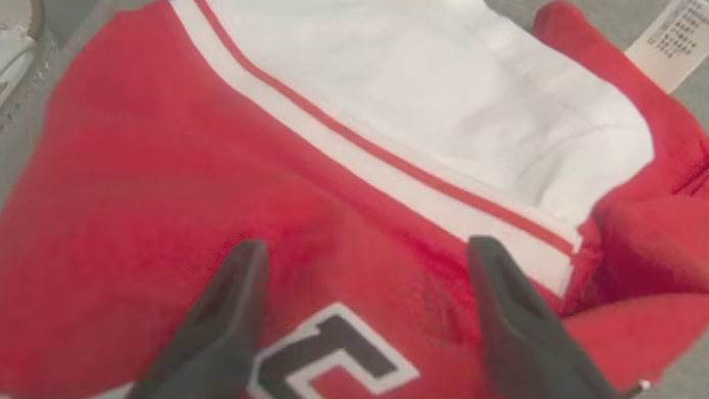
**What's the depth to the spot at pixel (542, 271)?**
The camera is 128 millimeters from the spot at pixel (542, 271).

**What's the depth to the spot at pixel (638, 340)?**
The camera is 112 millimeters from the spot at pixel (638, 340).

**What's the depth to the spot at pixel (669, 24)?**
The camera is 183 millimeters from the spot at pixel (669, 24).

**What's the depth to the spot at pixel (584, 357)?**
The camera is 72 millimeters from the spot at pixel (584, 357).

